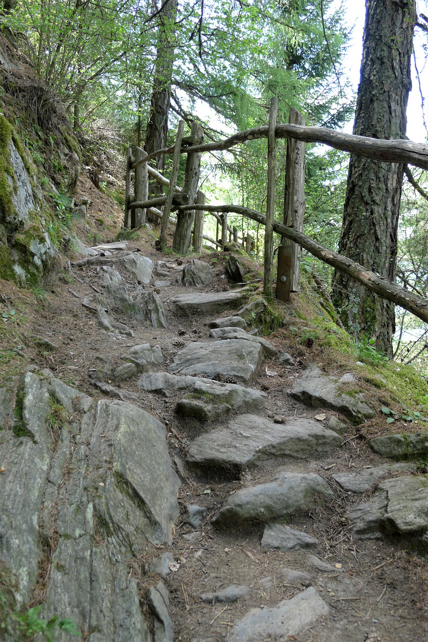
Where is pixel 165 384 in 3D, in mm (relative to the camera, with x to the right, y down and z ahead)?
(-402, 527, 3207)

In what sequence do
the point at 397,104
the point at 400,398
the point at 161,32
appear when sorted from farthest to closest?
the point at 161,32
the point at 397,104
the point at 400,398

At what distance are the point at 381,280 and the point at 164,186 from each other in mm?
10996

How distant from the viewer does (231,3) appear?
8.28 metres

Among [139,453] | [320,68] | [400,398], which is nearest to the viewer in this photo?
[139,453]

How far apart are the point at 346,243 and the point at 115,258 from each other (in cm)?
321

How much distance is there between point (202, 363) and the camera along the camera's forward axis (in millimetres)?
3545

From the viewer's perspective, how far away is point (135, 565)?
187 cm

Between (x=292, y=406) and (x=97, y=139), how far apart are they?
11.3m

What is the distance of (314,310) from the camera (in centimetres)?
462

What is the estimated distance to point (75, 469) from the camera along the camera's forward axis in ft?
6.77

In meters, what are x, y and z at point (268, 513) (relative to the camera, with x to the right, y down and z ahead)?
(0.31, 1.10, 2.21)

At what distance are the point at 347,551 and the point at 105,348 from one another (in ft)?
7.96

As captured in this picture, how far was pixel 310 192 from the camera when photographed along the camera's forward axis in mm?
10289

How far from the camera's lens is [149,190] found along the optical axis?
419 inches

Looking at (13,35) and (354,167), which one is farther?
(13,35)

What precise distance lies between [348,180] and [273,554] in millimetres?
4541

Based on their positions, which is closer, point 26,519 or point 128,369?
point 26,519

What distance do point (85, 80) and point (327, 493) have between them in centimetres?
725

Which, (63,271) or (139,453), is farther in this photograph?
(63,271)

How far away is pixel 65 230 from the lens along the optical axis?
5246 mm

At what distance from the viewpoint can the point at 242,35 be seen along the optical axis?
28.8 feet

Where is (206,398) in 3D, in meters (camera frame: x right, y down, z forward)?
(-0.06, 0.59, 2.96)
